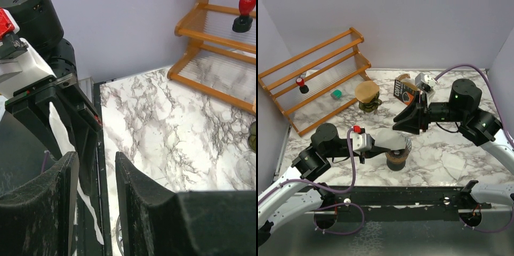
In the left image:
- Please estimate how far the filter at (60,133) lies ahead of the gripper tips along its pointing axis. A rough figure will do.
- 5 centimetres.
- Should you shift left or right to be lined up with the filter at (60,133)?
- Left.
